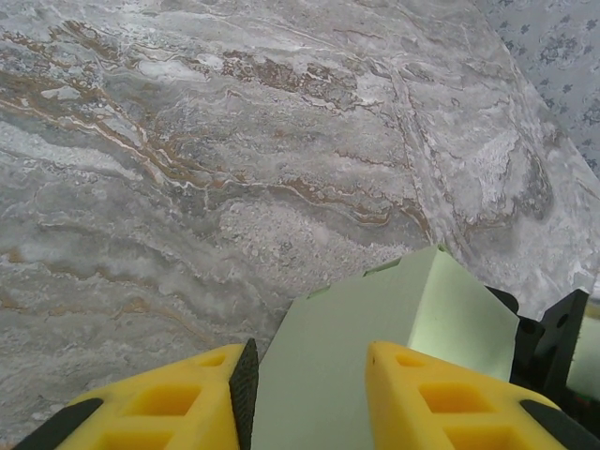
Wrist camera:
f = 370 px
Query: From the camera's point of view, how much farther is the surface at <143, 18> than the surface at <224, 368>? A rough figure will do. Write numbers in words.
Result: Six inches.
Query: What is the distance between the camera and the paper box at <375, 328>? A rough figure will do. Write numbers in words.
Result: Five inches.
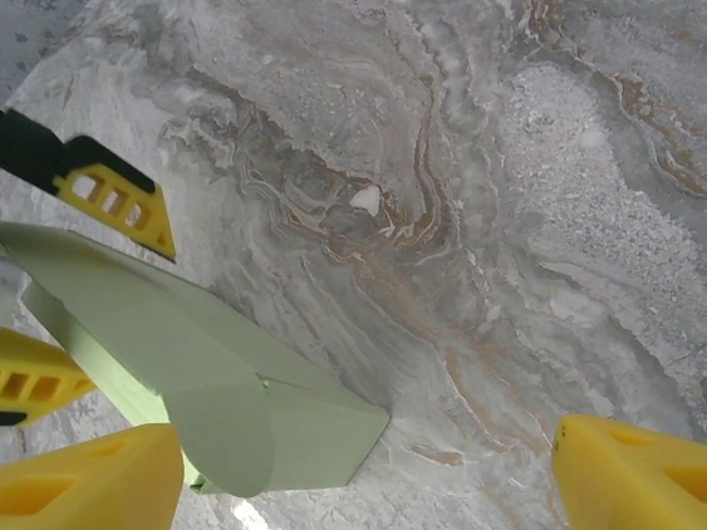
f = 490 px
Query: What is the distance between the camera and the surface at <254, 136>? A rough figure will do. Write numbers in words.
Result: Fourteen inches.
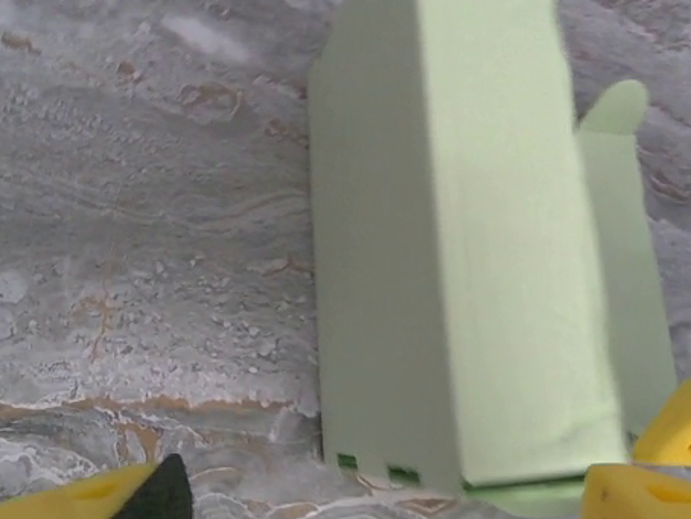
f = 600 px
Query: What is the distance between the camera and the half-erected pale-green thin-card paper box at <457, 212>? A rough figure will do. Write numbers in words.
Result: Five inches.
